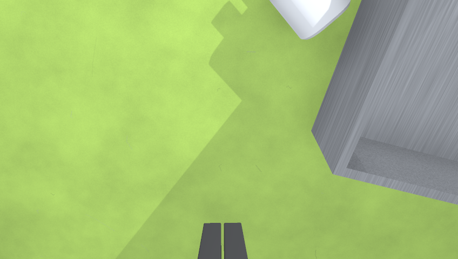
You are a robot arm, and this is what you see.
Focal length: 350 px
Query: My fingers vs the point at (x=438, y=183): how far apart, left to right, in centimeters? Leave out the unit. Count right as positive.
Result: 16
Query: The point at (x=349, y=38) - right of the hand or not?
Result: yes
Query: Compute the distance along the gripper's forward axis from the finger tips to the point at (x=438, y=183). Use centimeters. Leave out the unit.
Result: 13
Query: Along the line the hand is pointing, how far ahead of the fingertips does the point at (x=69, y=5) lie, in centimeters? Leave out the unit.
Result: 20
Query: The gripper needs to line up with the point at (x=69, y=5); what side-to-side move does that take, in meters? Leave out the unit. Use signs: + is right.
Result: -0.12
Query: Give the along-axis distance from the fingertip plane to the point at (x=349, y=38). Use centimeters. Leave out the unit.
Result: 18
